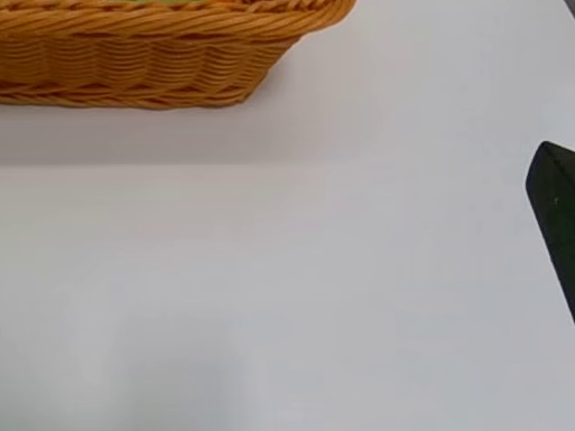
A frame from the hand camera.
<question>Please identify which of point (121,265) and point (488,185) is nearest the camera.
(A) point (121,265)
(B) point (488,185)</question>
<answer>A</answer>
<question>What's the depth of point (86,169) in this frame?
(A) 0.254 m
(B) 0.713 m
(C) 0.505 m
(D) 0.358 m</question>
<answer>D</answer>
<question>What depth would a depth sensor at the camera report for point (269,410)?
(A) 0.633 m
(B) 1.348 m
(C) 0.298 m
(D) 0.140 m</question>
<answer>C</answer>
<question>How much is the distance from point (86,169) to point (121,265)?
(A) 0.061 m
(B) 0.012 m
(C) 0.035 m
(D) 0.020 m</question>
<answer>A</answer>
